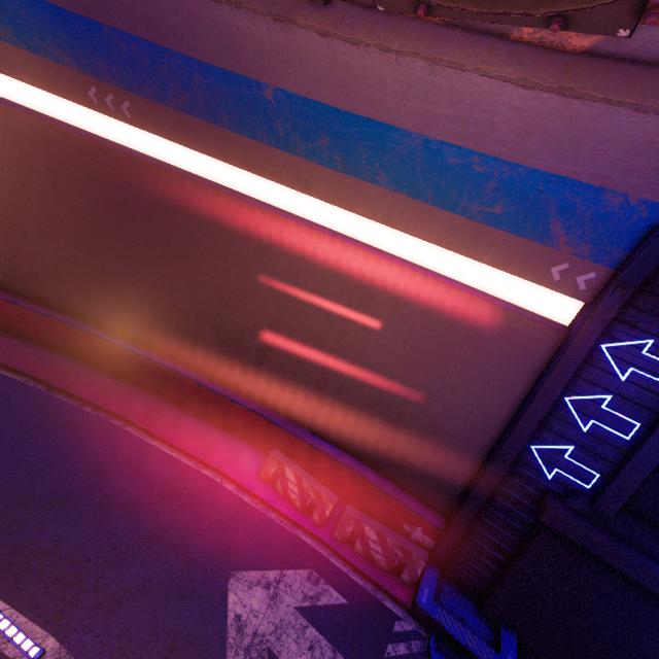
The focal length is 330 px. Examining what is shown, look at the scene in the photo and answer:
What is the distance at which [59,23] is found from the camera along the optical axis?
8.55 m

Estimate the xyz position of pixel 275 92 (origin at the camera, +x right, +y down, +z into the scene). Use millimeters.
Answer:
(-1279, -5613, 7793)

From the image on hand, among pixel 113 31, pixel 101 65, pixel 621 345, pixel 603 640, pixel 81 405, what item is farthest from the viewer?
pixel 81 405

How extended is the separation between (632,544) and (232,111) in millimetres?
14003

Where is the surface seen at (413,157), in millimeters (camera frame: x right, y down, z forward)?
(1924, -3954, 7555)

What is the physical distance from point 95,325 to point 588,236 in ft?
50.3

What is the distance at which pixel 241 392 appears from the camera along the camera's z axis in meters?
11.9

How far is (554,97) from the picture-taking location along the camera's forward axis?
5035 mm

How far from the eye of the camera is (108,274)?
11828 mm

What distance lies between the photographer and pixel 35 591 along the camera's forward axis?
6.20 m

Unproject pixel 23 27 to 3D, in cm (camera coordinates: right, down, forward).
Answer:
(-832, -820, 895)

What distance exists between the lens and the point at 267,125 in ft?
28.4

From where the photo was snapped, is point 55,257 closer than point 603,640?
No

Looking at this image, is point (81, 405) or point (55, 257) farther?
point (55, 257)

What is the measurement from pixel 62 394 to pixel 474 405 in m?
12.8

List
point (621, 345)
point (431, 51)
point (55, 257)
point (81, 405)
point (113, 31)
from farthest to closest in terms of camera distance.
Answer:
point (55, 257)
point (81, 405)
point (113, 31)
point (621, 345)
point (431, 51)

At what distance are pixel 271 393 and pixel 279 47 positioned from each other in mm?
9399

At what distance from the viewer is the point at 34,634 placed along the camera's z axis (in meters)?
5.70

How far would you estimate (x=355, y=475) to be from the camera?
10.3 m

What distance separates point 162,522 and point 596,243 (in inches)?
463

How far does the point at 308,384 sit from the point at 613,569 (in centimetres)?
865

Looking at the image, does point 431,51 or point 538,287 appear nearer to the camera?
point 431,51

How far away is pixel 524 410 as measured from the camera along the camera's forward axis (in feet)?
26.0
